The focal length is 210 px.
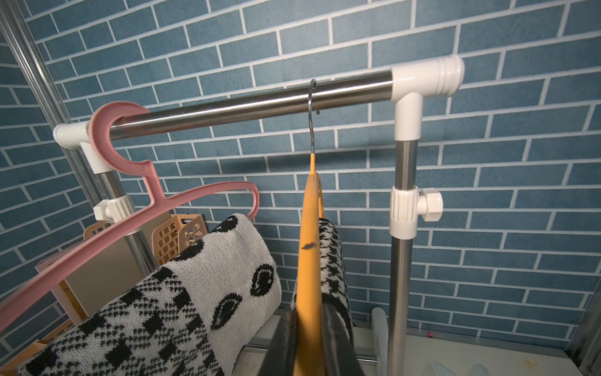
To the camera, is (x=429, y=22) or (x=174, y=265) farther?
(x=429, y=22)

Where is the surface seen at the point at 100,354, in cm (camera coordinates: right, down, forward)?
(-20.1, 14.6, 20.7)

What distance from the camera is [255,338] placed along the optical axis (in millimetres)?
530

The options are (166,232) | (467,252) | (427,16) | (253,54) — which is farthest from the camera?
(166,232)

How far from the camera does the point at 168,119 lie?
0.222 meters

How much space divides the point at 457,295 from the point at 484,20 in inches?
18.76

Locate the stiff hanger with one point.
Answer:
(310, 234)

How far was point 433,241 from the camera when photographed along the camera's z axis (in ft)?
1.428

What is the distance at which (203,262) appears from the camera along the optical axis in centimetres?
30.9

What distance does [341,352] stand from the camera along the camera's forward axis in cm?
6.5

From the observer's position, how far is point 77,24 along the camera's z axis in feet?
1.493

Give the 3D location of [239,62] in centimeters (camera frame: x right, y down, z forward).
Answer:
(-12.2, -23.6, 40.3)

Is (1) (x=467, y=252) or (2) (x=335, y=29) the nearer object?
(2) (x=335, y=29)

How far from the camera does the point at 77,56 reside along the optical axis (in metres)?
0.484

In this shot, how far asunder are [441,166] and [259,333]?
554 millimetres

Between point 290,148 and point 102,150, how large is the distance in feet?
0.944

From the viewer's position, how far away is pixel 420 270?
1.533 ft

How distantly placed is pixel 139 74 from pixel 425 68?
56.4 centimetres
